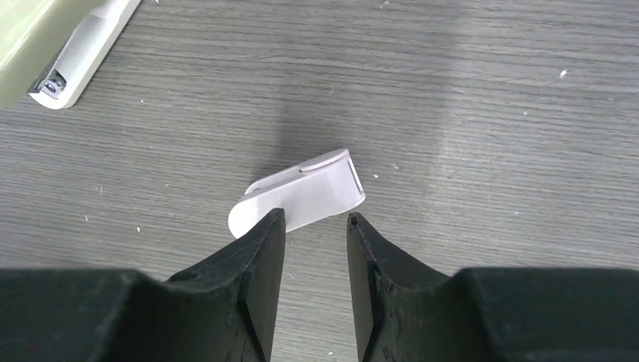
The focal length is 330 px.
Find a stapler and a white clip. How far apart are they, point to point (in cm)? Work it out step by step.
Stapler: at (59, 34), depth ≈ 14.3 cm
White clip: at (316, 190), depth ≈ 15.3 cm
Gap across the image ≈ 13.3 cm
Depth gap = 15.3 - 14.3 = 1.0 cm
Straight-line distance = √(gap across the image² + depth gap²) = √(13.3² + 1.0²) = 13.3 cm
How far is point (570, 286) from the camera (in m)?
0.033
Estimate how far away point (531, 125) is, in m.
0.165
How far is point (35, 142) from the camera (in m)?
0.194
